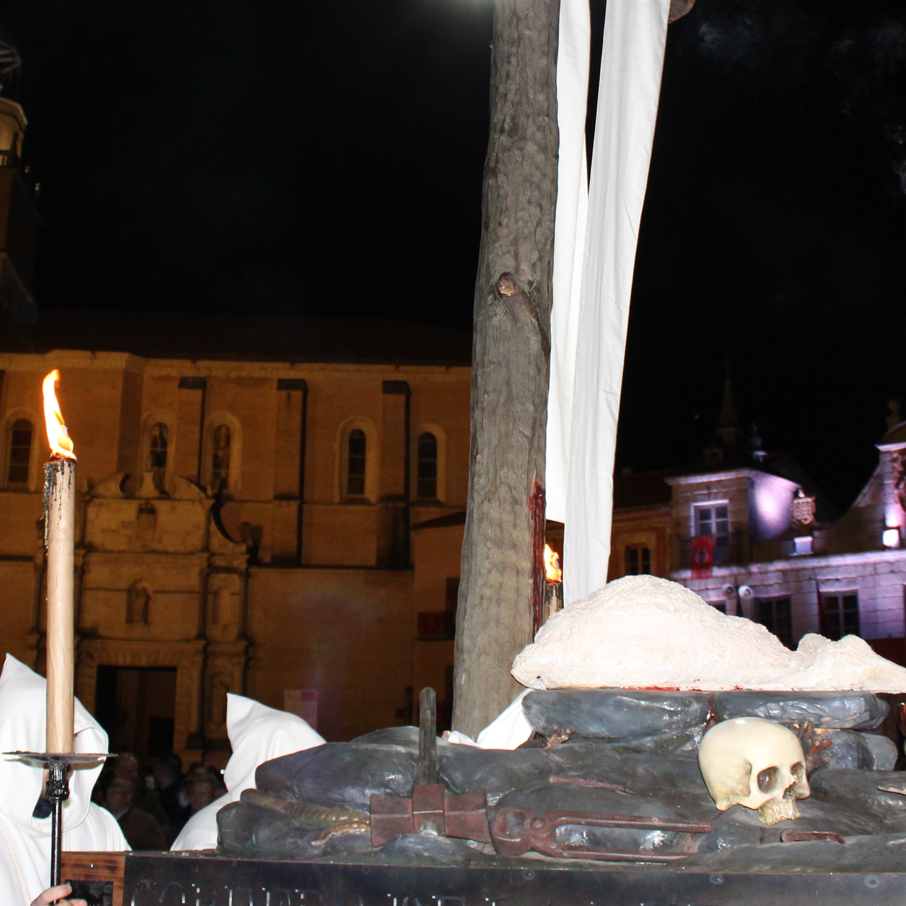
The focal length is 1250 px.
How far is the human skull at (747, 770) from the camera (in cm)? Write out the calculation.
Endpoints: (700, 768), (807, 768)
True span ~ 20.9 cm
Apparent span = 807 - 700 = 107 px
Distance = focal length * true span / apparent span = 1250 * 20.9 / 107 = 244.2 cm
